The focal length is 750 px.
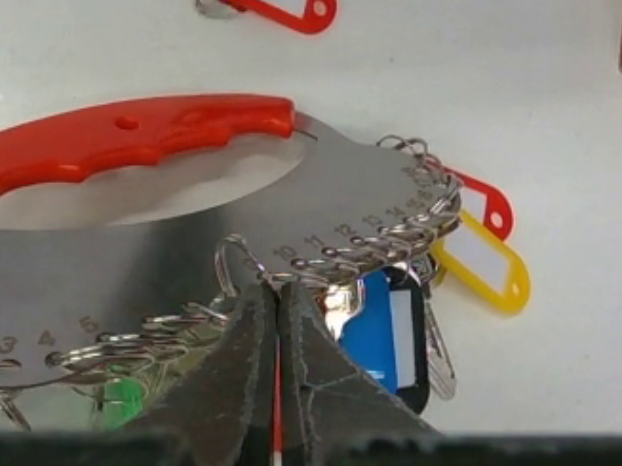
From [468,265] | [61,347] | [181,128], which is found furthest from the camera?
[468,265]

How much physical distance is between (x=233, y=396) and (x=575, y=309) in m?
0.203

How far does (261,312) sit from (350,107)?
143mm

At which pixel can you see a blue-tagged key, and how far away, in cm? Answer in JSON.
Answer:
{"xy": [390, 326], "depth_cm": 21.0}

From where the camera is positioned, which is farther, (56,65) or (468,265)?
(468,265)

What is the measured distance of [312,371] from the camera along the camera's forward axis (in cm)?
9.8

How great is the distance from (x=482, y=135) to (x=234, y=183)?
0.324ft

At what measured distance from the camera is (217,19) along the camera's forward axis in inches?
9.62

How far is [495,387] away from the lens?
0.245 metres

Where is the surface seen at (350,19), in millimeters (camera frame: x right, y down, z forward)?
(14, -76, 262)

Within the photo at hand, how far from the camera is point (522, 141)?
274 millimetres

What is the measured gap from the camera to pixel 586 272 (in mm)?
269

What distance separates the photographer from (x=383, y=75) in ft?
0.857

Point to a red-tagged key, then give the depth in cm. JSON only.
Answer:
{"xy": [482, 206], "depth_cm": 26.0}

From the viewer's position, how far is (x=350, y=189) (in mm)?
200

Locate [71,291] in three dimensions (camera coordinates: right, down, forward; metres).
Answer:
(-0.050, 0.012, 0.152)

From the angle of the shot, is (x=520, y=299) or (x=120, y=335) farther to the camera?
(x=520, y=299)

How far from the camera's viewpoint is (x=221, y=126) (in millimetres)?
212

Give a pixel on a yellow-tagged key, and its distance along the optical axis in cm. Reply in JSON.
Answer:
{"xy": [489, 274], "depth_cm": 24.8}

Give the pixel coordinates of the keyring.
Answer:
(109,137)

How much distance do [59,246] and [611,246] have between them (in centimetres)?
20.1
